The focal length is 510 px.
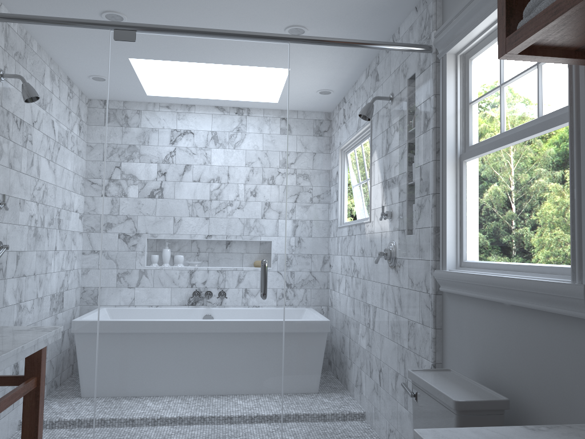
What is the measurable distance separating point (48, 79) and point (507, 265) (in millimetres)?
6250

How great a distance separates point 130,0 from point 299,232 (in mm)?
4390

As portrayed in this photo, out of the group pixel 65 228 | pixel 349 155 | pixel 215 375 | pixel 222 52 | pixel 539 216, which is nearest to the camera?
pixel 215 375

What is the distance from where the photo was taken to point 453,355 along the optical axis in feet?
7.49

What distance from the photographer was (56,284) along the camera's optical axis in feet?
18.4

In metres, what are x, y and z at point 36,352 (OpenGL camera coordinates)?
(-1.00, -0.52, -1.97)

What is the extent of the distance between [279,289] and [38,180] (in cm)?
309

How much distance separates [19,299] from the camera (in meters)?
4.98

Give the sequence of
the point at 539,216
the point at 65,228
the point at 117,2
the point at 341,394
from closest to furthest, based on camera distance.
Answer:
the point at 117,2 < the point at 341,394 < the point at 65,228 < the point at 539,216

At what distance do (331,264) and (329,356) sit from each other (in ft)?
3.90

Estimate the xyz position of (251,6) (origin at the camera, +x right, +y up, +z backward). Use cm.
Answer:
(-23, 117, -279)

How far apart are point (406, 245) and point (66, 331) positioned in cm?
388

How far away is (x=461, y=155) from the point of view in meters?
2.35

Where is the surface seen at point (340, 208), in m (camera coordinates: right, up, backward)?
(0.64, 0.14, -6.81)

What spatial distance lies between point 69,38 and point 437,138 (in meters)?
5.58

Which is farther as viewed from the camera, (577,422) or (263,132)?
(263,132)

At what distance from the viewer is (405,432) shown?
472 cm

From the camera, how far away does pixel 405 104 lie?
6317 millimetres

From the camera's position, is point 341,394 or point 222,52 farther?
point 222,52

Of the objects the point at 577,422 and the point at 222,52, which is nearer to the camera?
the point at 577,422

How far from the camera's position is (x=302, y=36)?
2.43 m

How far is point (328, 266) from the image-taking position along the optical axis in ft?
22.1

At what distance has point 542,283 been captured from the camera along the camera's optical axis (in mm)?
1586
